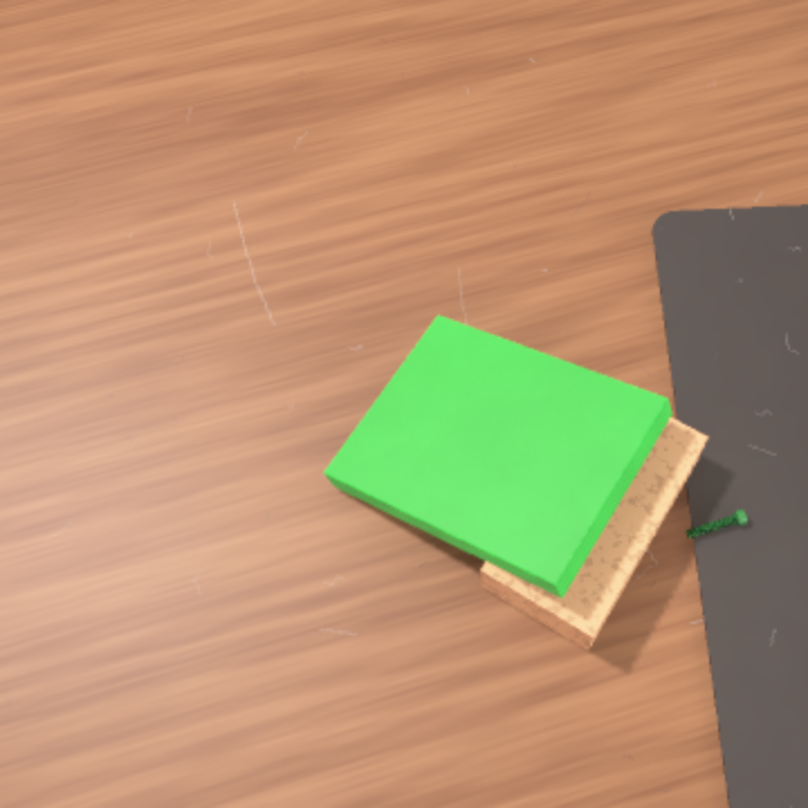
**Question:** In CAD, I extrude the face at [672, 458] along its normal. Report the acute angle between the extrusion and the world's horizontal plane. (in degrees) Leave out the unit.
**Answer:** 90

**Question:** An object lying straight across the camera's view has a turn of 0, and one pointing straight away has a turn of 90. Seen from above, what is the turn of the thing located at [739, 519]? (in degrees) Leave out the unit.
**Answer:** 16

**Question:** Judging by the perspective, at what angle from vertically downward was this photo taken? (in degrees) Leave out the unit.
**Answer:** 25

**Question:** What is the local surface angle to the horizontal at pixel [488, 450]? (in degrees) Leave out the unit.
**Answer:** 18

